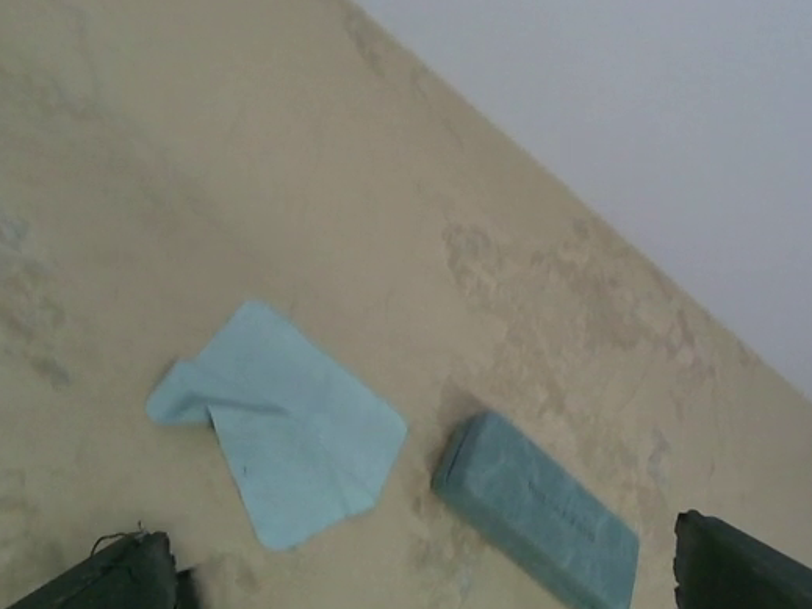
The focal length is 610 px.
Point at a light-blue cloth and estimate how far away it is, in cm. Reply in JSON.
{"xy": [310, 440], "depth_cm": 35.5}
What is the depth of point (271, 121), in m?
0.436
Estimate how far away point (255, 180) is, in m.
0.407
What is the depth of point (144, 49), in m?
0.395
